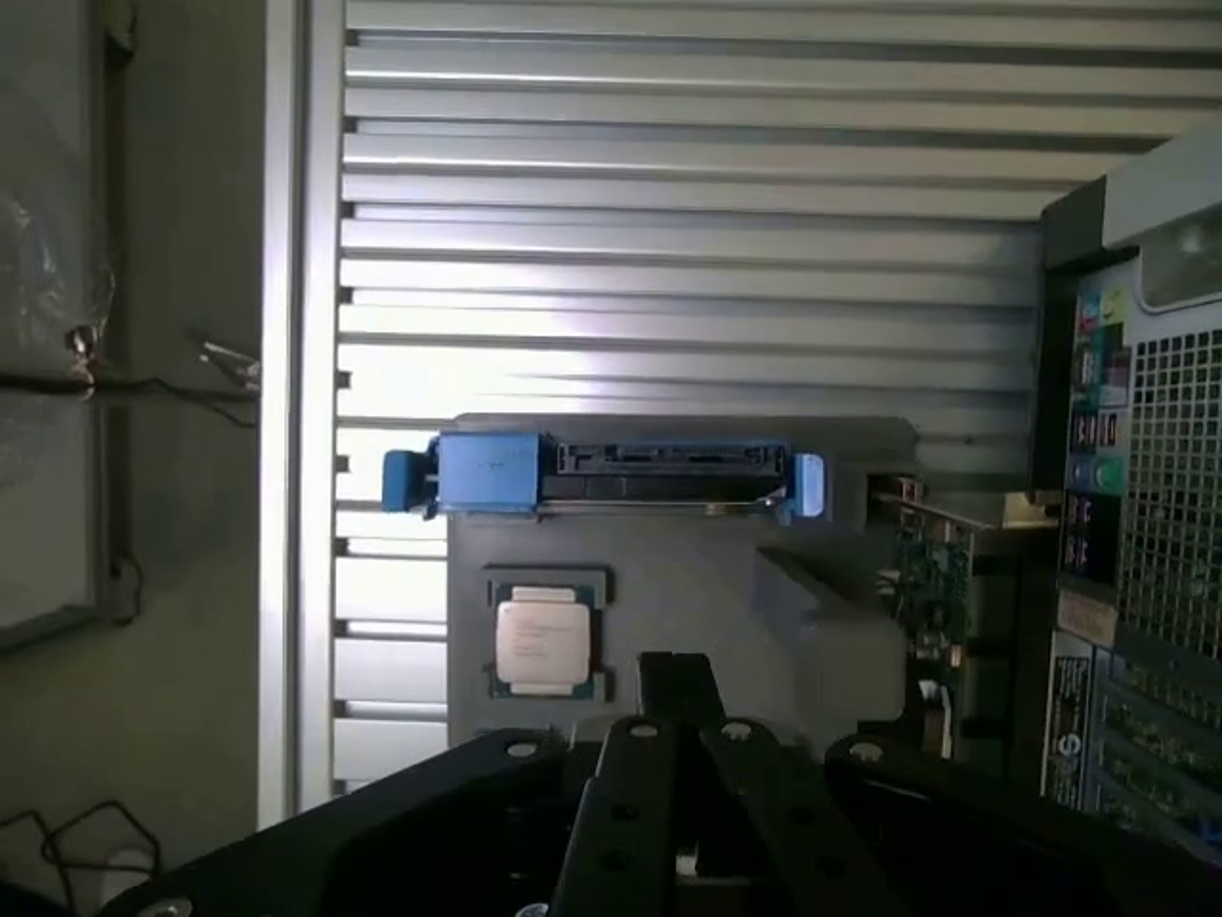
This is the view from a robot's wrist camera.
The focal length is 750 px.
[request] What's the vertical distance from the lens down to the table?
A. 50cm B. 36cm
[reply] B
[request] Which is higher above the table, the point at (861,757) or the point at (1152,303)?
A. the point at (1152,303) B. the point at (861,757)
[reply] B
